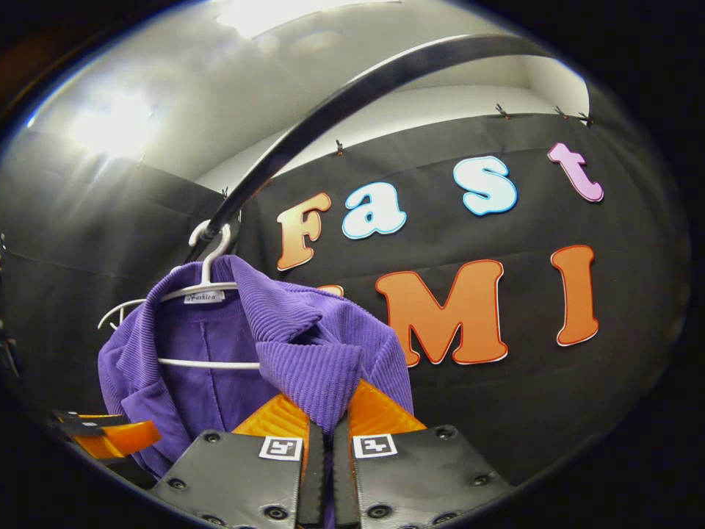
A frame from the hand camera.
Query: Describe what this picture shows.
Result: A robot gripper is at a purple corduroy jacket hanging on a white hanger from a curved dark rail, with colorful letters on a black cloth behind it.
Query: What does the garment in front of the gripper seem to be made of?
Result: It seems to be made of ribbed corduroy fabric.
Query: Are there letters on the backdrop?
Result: Yes, there are.
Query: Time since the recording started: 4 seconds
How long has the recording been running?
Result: It has been running for 4 seconds.
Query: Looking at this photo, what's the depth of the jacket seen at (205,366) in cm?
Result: The jacket seen at (205,366) sits about 19.3 cm away.
